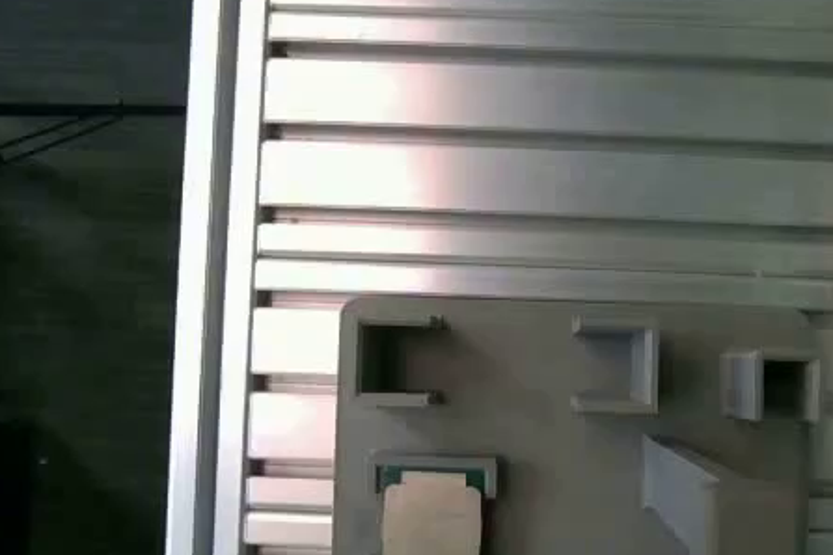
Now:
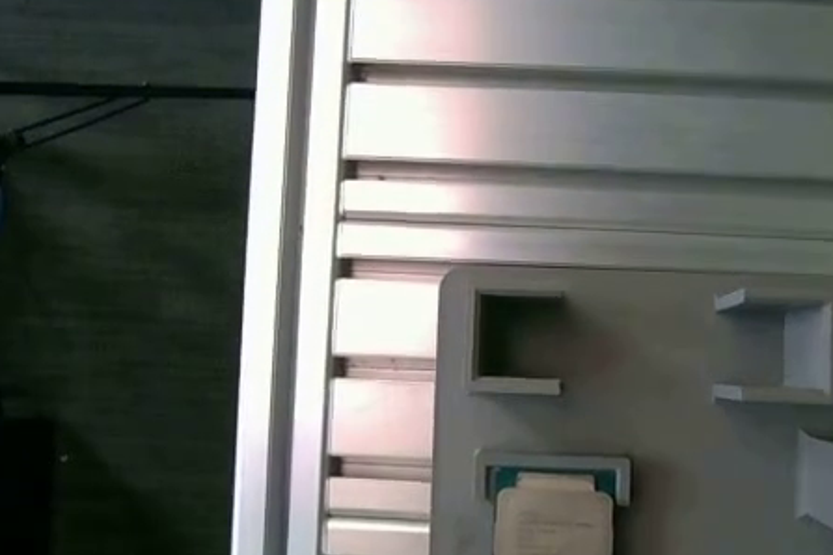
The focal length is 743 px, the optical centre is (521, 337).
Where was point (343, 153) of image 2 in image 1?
[260, 201]
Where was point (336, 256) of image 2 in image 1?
[254, 288]
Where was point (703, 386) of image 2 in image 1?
[562, 397]
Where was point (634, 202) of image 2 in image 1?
[506, 241]
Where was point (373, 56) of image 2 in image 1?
[285, 118]
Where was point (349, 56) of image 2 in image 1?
[264, 118]
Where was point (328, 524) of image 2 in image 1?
[249, 516]
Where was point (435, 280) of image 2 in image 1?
[338, 309]
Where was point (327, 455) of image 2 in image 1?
[247, 458]
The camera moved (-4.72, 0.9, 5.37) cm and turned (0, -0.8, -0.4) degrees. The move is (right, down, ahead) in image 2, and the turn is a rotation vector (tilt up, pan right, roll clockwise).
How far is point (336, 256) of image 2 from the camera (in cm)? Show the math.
Match in image 1: (254, 288)
Lens distortion: small
Corrected for the turn = (254, 288) rotated by (0, 0.8, 0.4) degrees = (266, 286)
Parallax in x = 266 - 336 = -70 px
Pixels from centre = 266 - 521 = -255 px
Depth = (focal length * move right - pixels from centre * move ahead) / parallax = (743 * (-4.72) - (-255) * 5.37) / (-70) = (-3506.96 - (-1369.35)) / (-70) = -2137.61 / (-70) = 30.5 cm
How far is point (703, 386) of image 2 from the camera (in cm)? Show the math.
Match in image 1: (562, 397)
Lens distortion: small
Corrected for the turn = (562, 397) rotated by (0, 0.8, 0.4) degrees = (572, 397)
Parallax in x = 572 - 703 = -131 px
Pixels from centre = 572 - 521 = 51 px
Depth = (focal length * move right - pixels from centre * move ahead) / parallax = (743 * (-4.72) - 51 * 5.37) / (-131) = (-3506.96 - 273.87) / (-131) = -3780.83 / (-131) = 28.9 cm
